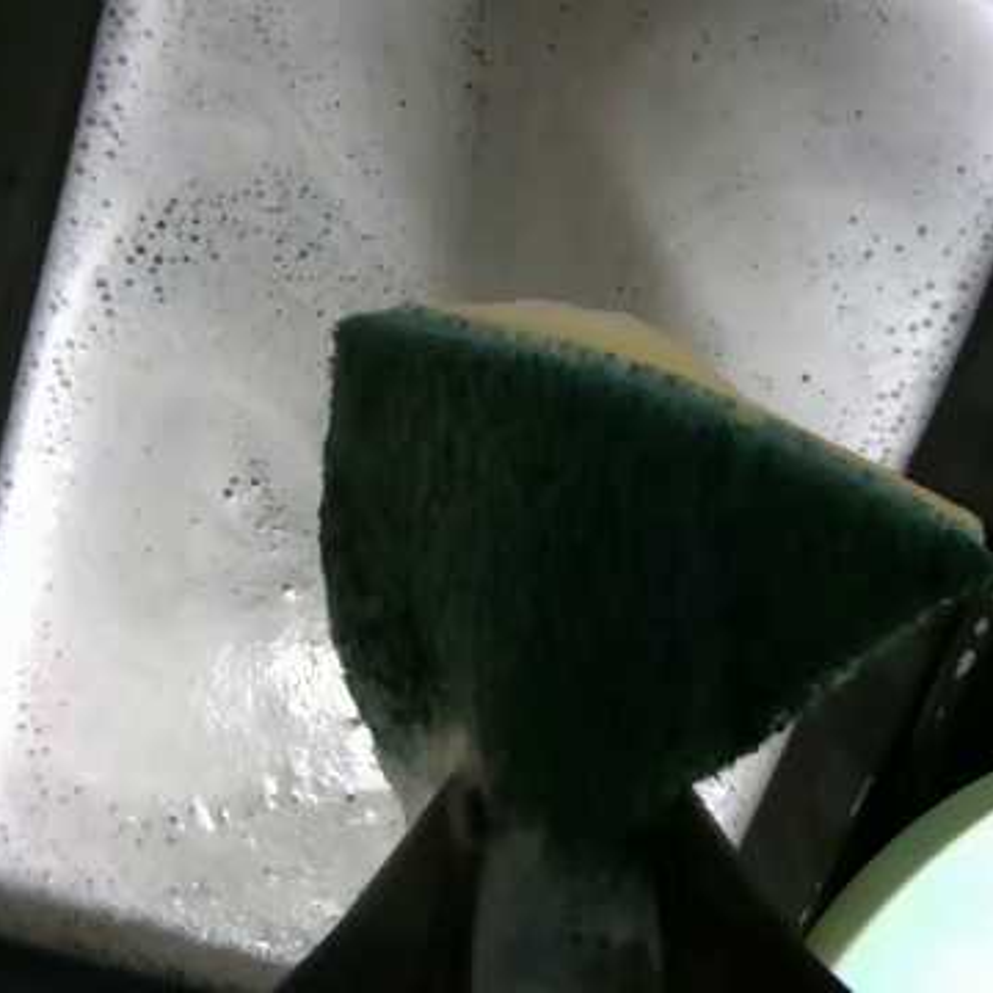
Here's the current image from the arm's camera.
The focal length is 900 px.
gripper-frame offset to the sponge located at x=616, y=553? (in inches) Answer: In the end effector's own frame, reaching the sponge located at x=616, y=553 takes a move of 0.2 inches right, 1.2 inches up and 0.0 inches forward.
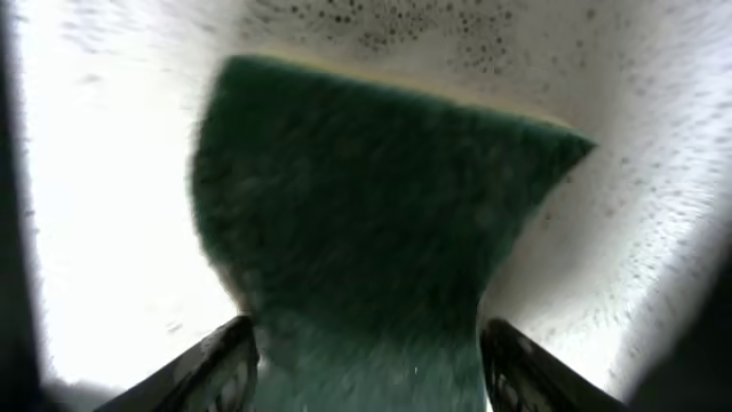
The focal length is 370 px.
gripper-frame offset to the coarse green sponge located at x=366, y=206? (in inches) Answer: In the end effector's own frame, reaching the coarse green sponge located at x=366, y=206 takes a move of 0.0 inches right, 1.4 inches up and 0.2 inches forward.
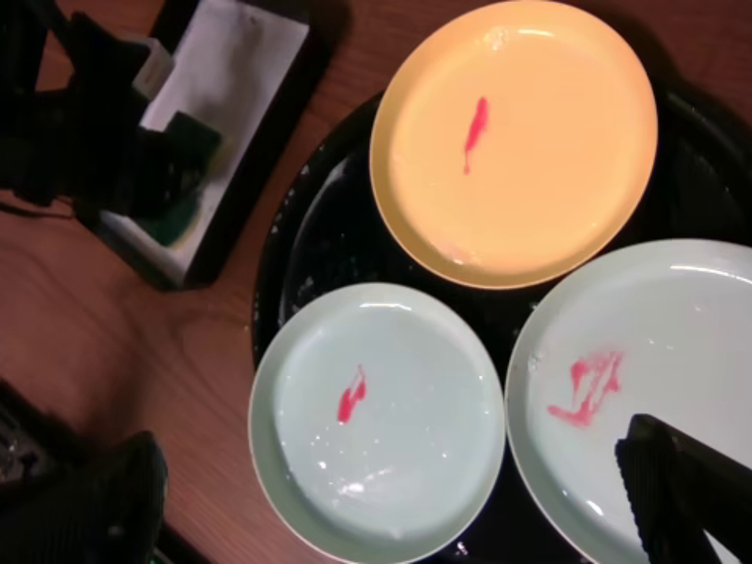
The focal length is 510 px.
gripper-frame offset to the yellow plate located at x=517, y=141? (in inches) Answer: In the end effector's own frame, reaching the yellow plate located at x=517, y=141 takes a move of 3.6 inches right, 0.6 inches up and 10.8 inches forward.
